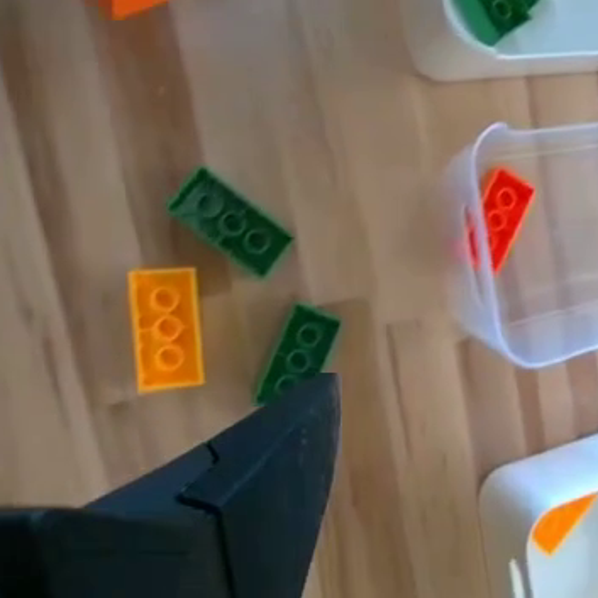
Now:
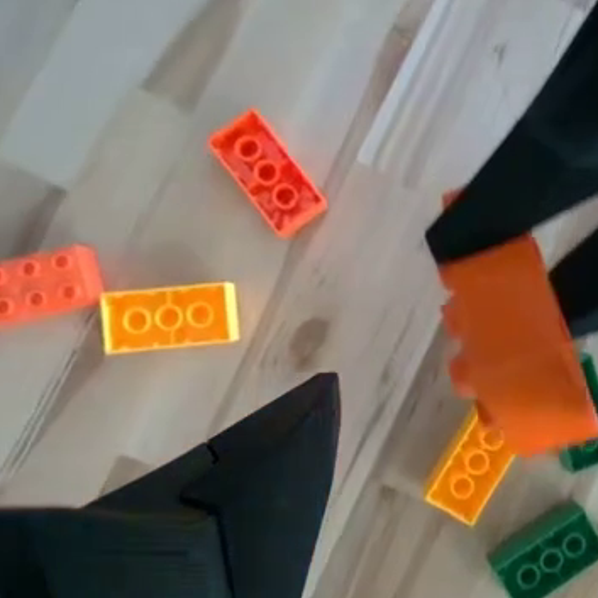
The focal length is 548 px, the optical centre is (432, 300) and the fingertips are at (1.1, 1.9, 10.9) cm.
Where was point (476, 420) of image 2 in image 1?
[136, 293]
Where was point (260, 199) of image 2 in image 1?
out of view
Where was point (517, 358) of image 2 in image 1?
out of view
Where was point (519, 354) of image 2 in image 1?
out of view
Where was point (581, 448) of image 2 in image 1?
[252, 251]
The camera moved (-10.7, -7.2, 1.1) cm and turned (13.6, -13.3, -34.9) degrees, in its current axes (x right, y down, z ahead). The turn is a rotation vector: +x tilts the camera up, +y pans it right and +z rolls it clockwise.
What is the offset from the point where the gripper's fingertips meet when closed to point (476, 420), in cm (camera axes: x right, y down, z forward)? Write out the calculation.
In image 1: (136, 293)
Lens distortion: small
Without the rotation = (136, 293) rotated by (-13.6, 13.3, 34.9) degrees = (294, 294)
Shift in x = 294 - 476 = -182 px
Pixels from centre = 294 - 432 = -138 px
Depth = (focal length * move right - pixels from centre * move ahead) / shift = (548 * (-10.7) - (-138) * 1.1) / (-182) = (-5863.6 - (-151.8)) / (-182) = -5711.8 / (-182) = 31.4 cm
Right of the camera = (x - centre x) * depth / focal length = (476 - 432) * 31.4 / 548 = 2.5 cm
Down from the camera = (y - centre y) * depth / focal length = (420 - 300) * 31.4 / 548 = 6.9 cm
From the fingertips = (right, down, depth) - fingertips = (2.5, 6.9, 31.4) - (1.1, 1.9, 10.9) = (1.4, 5.0, 20.5) cm
Between the fingers? no
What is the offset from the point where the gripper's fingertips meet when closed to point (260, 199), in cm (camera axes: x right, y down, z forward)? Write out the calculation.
In image 1: out of view, so can't triangulate
Estimated depth ≈ 30.2 cm
Right of the camera = (x - centre x) * depth / focal length = (260 - 432) * 30.2 / 548 = -9.5 cm
Down from the camera = (y - centre y) * depth / focal length = (199 - 300) * 30.2 / 548 = -5.6 cm
From the fingertips = (right, down, depth) - fingertips = (-9.5, -5.6, 30.2) - (1.1, 1.9, 10.9) = (-10.6, -7.5, 19.3) cm
Between the fingers? no
